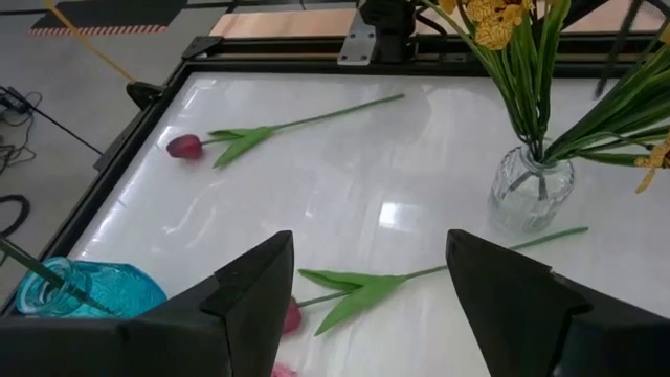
### you're the gripper. is the dark tulip at column 345, row 288 less than 38 centimetres from your fingertips?
yes

